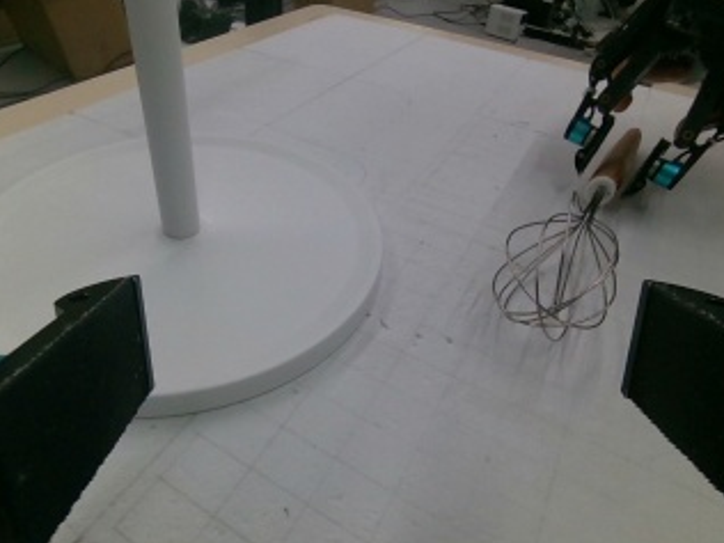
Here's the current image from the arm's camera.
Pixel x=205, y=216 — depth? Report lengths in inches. 10.5 inches, roughly.
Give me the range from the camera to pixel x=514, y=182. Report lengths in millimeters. I'd estimate 351 millimeters.
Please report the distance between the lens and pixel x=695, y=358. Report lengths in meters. Roughly 0.078 meters.
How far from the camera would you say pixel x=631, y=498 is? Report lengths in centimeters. Roughly 18.3 centimeters.
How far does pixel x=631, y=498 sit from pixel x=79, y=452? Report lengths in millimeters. Estimated: 187 millimeters.
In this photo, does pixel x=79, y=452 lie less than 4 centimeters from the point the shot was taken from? no
